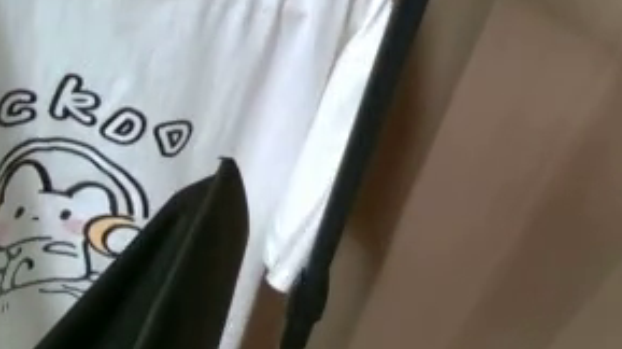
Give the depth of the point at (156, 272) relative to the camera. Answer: 4.4 inches
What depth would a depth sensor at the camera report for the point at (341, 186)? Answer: 20.0 inches
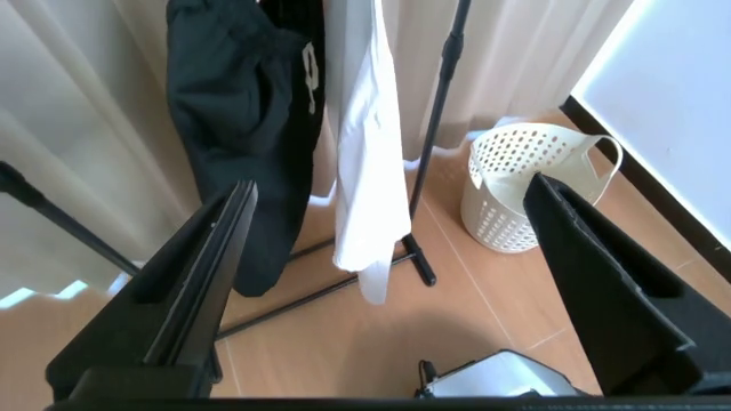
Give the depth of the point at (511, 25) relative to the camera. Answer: 41.3 inches
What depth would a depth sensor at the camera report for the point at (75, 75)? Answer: 26.8 inches
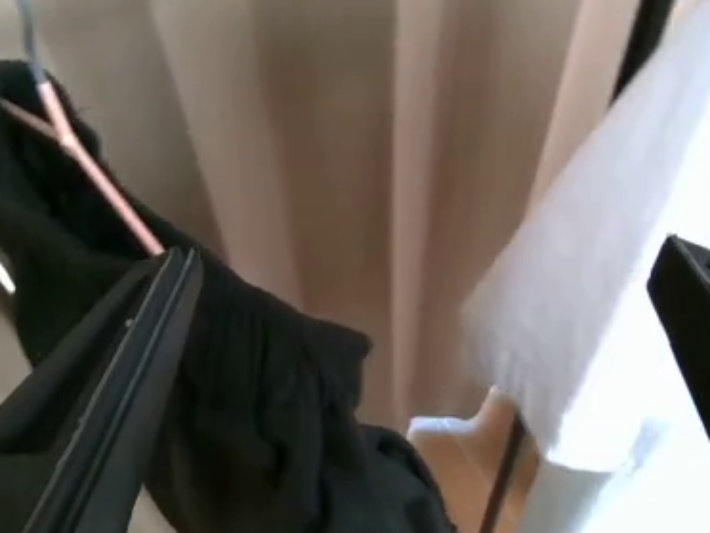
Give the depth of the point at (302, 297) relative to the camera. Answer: 30.9 inches
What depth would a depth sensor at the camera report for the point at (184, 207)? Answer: 24.6 inches
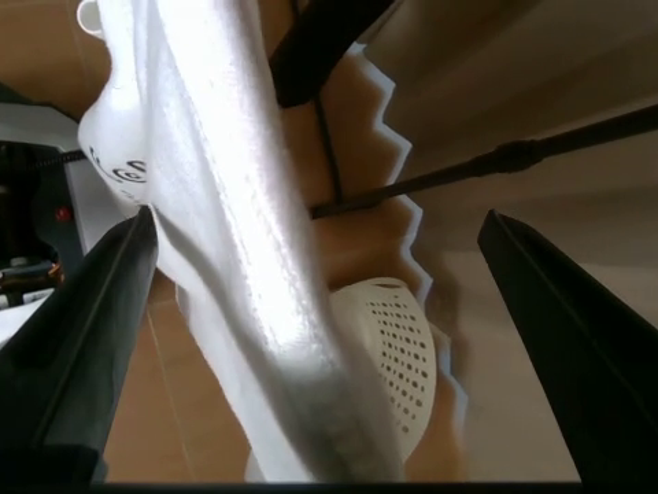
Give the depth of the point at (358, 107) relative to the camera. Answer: 50.2 inches
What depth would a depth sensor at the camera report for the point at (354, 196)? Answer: 48.9 inches
